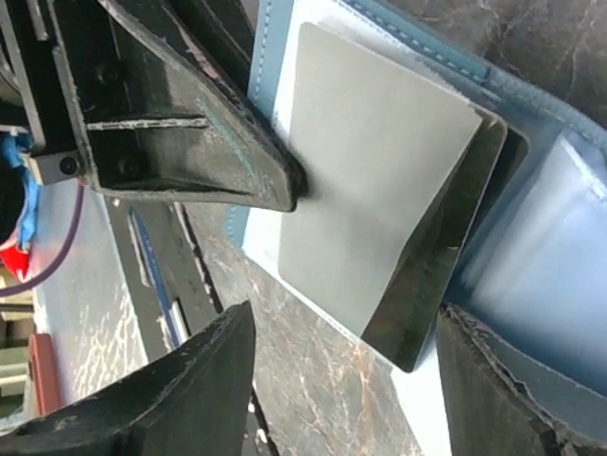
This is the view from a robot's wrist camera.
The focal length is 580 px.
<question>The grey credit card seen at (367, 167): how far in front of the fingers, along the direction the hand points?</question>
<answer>About 2.2 cm, forward only.</answer>
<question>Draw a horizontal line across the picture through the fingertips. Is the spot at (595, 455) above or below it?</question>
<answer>The spot at (595, 455) appears below the fingertips in the picture.</answer>
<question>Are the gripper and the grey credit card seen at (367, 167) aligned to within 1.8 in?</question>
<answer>yep</answer>
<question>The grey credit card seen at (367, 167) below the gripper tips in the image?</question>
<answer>Nope.</answer>
